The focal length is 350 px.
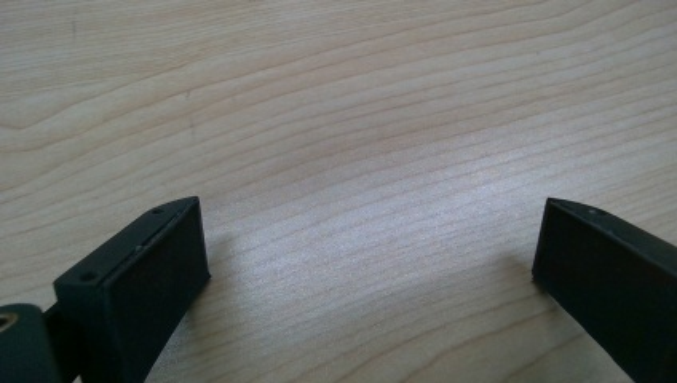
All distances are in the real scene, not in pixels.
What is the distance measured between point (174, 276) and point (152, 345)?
0.044 feet

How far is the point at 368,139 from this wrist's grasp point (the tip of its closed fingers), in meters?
0.03

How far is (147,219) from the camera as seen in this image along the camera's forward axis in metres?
0.07

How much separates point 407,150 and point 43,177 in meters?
0.12

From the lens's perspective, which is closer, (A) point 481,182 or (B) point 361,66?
(A) point 481,182

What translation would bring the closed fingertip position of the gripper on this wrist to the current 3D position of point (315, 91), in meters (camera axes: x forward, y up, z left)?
(0.014, 0.044, 0.018)

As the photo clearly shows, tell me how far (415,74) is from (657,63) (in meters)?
0.10

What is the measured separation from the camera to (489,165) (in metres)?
0.11

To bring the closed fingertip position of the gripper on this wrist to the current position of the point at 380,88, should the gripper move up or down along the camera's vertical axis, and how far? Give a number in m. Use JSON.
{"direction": "up", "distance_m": 0.046}

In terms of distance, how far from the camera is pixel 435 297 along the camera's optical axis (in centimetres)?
9.6

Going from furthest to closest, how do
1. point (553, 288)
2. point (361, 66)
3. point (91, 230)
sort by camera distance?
point (361, 66) > point (91, 230) > point (553, 288)

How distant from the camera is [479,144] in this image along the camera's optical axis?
11.8 cm

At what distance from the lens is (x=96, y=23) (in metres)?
0.14

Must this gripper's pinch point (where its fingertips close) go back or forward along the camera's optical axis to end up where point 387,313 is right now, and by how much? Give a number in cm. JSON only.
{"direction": "back", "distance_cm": 1.9}

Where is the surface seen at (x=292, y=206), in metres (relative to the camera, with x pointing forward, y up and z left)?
(0.107, -0.005, 0.014)

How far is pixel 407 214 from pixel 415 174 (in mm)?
14

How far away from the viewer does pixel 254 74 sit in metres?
0.13

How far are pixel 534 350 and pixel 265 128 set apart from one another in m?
0.10

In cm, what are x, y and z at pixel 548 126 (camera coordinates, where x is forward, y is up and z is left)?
(12.1, 2.3, -7.4)

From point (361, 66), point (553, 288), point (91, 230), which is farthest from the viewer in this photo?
point (361, 66)

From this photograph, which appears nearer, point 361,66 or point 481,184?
point 481,184

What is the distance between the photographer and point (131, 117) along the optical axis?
0.400 ft

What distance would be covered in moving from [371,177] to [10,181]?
116 millimetres

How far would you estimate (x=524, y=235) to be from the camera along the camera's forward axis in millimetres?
104

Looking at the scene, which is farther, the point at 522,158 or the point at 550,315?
the point at 522,158

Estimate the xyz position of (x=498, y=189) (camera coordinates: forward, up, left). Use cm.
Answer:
(11.1, 0.1, -5.1)

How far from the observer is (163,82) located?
129mm
